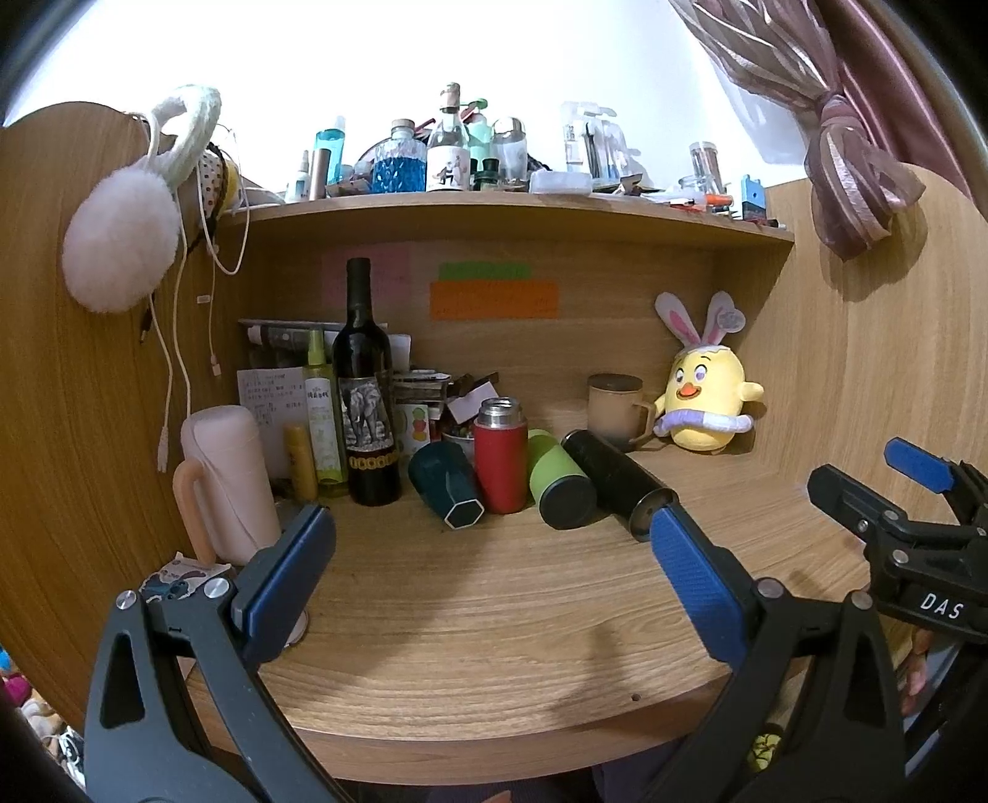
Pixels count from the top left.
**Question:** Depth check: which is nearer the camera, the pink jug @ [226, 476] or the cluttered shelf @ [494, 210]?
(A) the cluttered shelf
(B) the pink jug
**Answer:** B

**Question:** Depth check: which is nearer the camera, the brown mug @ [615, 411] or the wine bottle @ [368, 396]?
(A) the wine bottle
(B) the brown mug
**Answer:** A

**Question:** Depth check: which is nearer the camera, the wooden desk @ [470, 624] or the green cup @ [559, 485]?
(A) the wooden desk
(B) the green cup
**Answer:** A

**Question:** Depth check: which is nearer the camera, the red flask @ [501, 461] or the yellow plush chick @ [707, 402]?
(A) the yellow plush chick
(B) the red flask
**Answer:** B

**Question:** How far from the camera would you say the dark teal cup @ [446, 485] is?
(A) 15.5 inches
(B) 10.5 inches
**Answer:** A

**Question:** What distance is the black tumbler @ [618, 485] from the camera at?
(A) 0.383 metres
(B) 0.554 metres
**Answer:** A

